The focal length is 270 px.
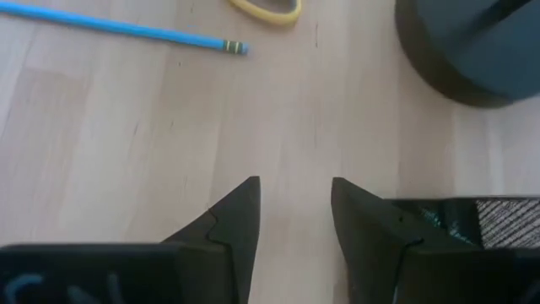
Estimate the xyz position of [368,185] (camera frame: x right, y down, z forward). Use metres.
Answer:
(0.074, 0.025, 0.205)

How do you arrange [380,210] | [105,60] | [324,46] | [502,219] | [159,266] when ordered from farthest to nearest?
[324,46]
[105,60]
[502,219]
[380,210]
[159,266]

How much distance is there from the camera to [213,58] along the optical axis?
207 mm

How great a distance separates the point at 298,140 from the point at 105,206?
13.9 centimetres

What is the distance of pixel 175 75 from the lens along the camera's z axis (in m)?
0.201

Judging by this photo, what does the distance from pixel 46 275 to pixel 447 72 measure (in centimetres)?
25.5

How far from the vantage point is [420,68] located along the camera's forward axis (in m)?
0.225

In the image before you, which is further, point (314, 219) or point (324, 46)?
point (324, 46)

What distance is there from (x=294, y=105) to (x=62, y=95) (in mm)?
163

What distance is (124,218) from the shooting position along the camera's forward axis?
6.97 inches

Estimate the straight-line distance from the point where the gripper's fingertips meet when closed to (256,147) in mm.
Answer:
94

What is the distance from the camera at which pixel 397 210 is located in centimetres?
7.7

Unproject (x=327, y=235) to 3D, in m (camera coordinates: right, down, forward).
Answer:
(0.042, 0.059, 0.193)

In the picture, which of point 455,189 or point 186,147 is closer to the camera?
point 186,147

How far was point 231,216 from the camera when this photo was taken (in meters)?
0.072

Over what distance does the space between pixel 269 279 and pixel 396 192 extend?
114mm

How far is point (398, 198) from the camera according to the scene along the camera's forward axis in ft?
0.671

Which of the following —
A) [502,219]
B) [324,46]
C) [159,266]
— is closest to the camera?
[159,266]

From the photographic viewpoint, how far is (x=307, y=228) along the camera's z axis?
19.2 cm

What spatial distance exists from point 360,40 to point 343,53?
0.021 meters

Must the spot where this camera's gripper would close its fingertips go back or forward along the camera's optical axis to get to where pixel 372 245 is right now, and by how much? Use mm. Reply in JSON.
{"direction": "back", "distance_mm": 36}

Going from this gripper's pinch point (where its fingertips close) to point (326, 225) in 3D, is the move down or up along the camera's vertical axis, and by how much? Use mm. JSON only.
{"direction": "down", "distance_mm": 35}

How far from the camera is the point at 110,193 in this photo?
0.179 metres

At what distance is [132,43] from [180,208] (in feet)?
0.414

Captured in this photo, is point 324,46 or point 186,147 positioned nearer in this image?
point 186,147

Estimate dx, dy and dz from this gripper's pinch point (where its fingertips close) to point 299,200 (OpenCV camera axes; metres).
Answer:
(0.011, 0.017, 0.086)

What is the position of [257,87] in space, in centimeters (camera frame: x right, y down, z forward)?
(-0.9, -4.9, 20.8)
